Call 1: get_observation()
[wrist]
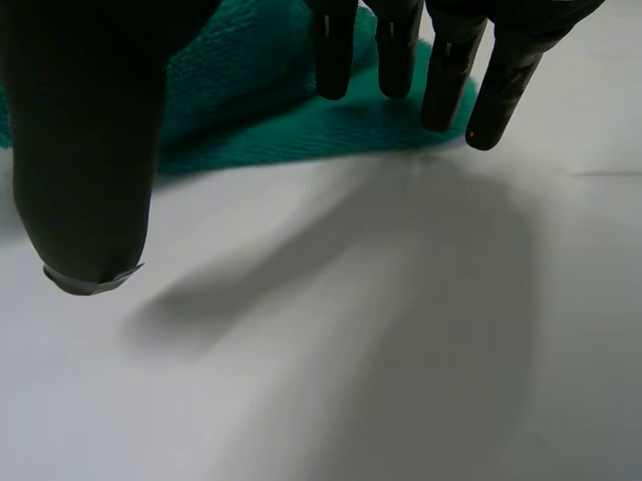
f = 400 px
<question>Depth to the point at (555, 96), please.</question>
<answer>Approx. 23.2 centimetres</answer>
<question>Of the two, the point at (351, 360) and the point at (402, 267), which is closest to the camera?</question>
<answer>The point at (351, 360)</answer>
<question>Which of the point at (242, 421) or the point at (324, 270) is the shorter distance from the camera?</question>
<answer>The point at (242, 421)</answer>
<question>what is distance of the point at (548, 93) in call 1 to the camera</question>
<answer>Approx. 23.6 centimetres</answer>
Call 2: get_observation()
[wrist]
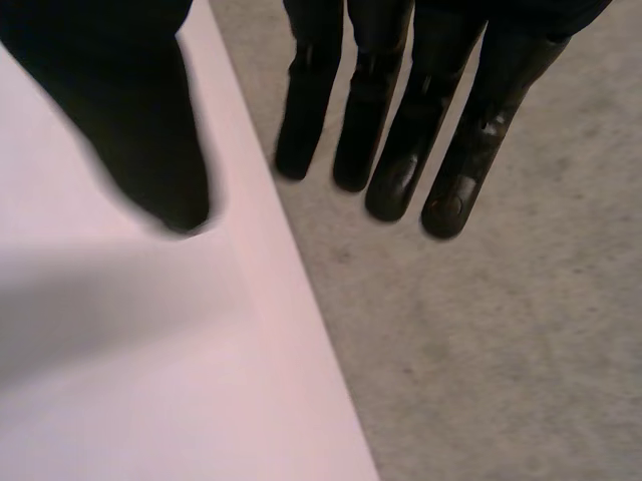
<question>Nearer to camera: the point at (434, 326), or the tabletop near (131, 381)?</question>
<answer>The tabletop near (131, 381)</answer>
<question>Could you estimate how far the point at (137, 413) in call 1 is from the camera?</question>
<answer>Approx. 10.3 centimetres</answer>
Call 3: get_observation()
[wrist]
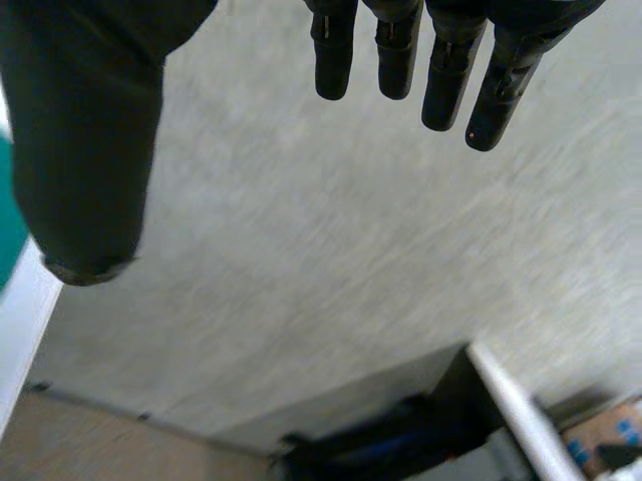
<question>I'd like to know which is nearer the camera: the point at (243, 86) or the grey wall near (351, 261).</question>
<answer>The point at (243, 86)</answer>
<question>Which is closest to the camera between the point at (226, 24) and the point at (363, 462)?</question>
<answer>The point at (226, 24)</answer>
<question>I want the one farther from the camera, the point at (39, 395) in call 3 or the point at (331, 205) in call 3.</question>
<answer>The point at (39, 395) in call 3</answer>
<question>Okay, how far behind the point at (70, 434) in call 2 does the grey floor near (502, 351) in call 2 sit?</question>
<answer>Approx. 28.5 centimetres</answer>
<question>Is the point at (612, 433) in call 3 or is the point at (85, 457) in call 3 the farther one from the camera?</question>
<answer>The point at (612, 433) in call 3</answer>
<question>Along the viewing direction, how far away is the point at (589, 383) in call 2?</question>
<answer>Approx. 50.7 centimetres</answer>
